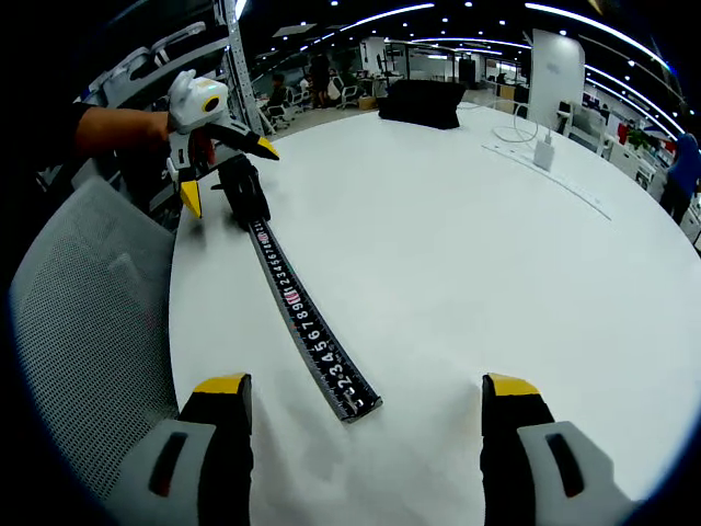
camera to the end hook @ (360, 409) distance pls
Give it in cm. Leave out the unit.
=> 11.1
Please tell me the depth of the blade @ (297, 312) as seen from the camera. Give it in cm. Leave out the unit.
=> 16.4
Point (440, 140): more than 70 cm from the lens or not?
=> No.
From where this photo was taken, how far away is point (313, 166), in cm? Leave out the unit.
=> 37.3
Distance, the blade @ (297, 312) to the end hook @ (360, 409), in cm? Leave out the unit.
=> 8.3
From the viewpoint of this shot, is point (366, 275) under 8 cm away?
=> No.
